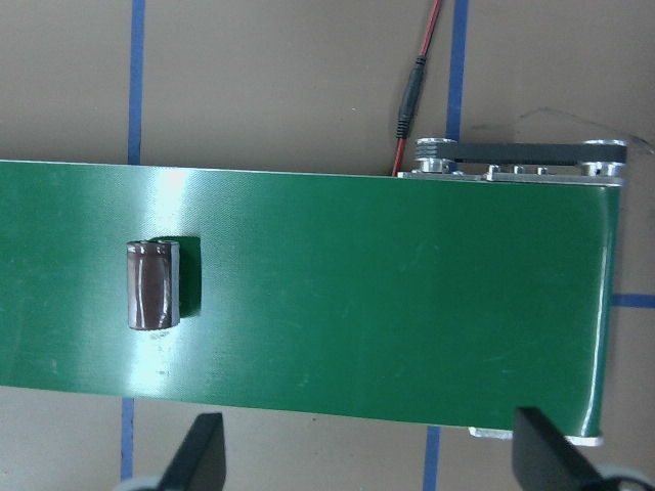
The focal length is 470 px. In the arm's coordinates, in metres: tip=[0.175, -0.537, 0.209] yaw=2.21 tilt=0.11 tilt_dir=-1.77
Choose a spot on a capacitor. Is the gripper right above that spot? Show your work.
Capacitor: at (154, 260)
Where the gripper would land: (365, 337)
Gap right in the image ≈ -0.125 m
Gap up in the image ≈ 0.051 m
Image right, in the arm's axes = (cos(yaw), sin(yaw)) = (cos(2.21), sin(2.21)) = (-0.597, 0.803)
Image up, in the arm's axes = (-sin(yaw), cos(yaw)) = (-0.803, -0.597)
Move = gap right × image right + gap up × image up = -0.125 × (-0.597, 0.803) + 0.051 × (-0.803, -0.597) = (0.034, -0.131) m
New position = tip + move = (0.175, -0.537) + (0.034, -0.131) = (0.209, -0.668) m
Distance to move = √(0.034² + (-0.131)²) = 0.135 m
Lined up (within 0.02 m)? 0.135 ≥ 0.02, so no
